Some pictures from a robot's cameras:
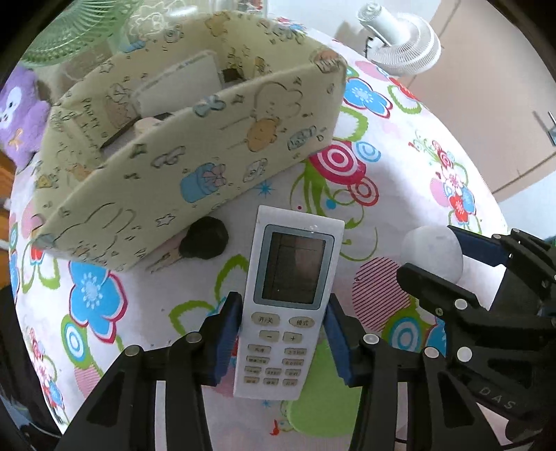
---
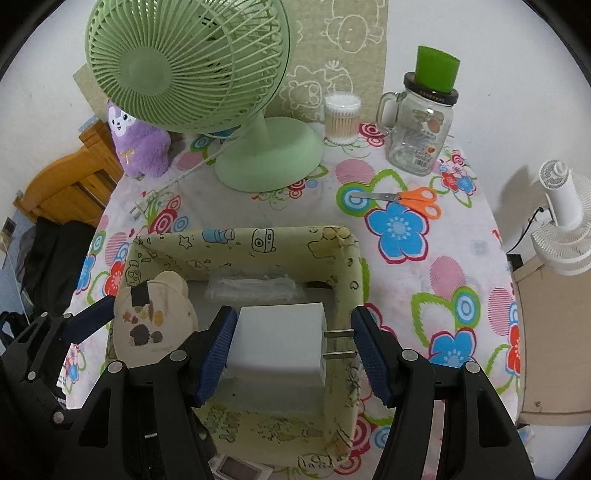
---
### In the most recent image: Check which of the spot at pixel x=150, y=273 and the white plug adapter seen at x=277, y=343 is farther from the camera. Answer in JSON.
{"value": "spot at pixel x=150, y=273"}

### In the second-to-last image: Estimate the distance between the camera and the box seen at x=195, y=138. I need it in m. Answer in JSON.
{"value_m": 0.078}

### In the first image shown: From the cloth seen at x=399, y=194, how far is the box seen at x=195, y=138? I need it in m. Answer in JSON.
{"value_m": 0.181}

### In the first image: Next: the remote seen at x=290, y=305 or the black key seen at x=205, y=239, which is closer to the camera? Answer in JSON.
{"value": "remote"}

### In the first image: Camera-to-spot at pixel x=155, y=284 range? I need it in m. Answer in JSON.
{"value_m": 0.142}

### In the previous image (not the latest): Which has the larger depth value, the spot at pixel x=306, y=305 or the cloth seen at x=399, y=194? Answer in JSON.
{"value": "cloth seen at x=399, y=194"}

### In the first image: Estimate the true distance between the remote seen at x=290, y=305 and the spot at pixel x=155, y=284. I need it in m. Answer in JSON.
{"value_m": 0.107}

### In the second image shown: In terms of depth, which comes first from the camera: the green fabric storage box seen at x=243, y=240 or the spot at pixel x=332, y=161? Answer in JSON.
{"value": "green fabric storage box seen at x=243, y=240"}

